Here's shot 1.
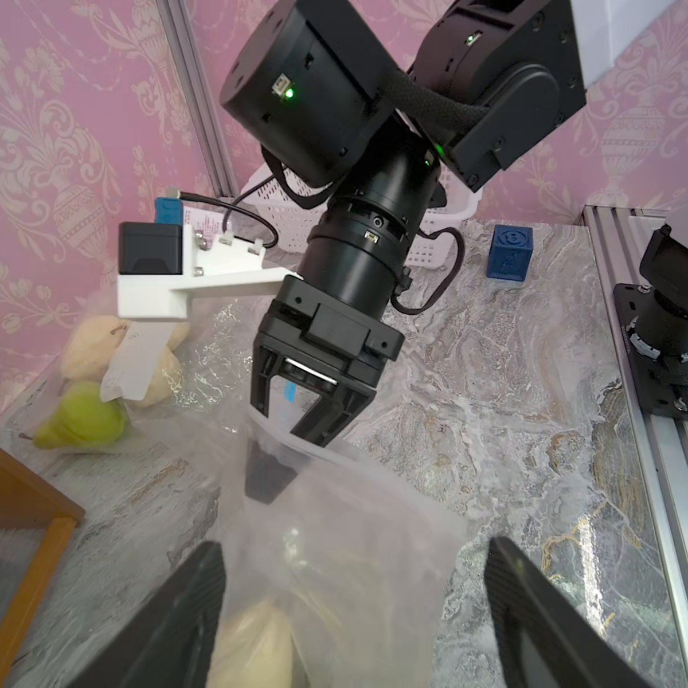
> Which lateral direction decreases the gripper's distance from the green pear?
left
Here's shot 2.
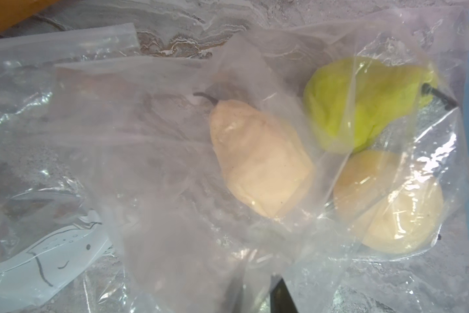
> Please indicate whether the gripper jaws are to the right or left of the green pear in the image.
left
